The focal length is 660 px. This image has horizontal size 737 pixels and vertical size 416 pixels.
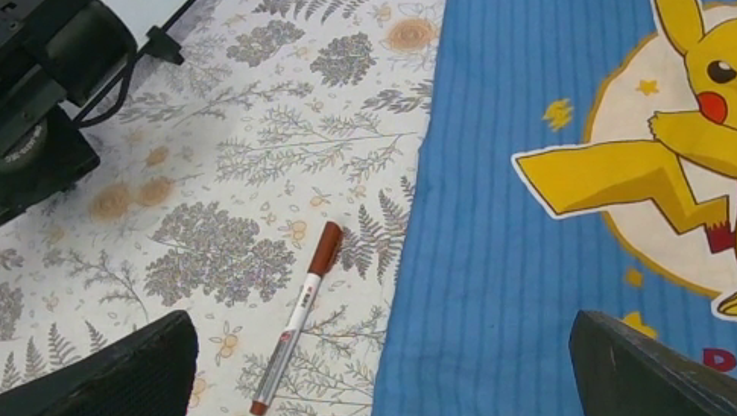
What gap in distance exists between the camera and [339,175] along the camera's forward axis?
0.502 m

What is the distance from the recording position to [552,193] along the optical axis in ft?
1.416

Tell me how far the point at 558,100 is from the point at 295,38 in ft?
0.830

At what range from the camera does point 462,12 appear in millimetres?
547

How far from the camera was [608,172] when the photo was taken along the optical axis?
0.430 m

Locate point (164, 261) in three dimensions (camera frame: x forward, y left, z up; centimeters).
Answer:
(50.2, 15.4, -4.1)

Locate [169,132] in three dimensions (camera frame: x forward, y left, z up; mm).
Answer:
(581, 173, 65)

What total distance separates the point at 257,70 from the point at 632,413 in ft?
1.736

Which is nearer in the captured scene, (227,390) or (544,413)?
(544,413)

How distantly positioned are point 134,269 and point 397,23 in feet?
0.985

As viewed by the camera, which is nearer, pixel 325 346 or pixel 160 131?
pixel 325 346

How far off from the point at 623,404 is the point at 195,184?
1.526 ft

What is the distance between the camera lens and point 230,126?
1.849 feet

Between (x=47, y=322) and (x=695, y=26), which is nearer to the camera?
(x=695, y=26)

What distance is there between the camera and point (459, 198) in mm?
448

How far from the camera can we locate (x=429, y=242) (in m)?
0.435

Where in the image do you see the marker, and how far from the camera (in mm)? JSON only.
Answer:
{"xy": [298, 321], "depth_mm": 436}

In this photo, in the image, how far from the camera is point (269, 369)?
41.8 centimetres
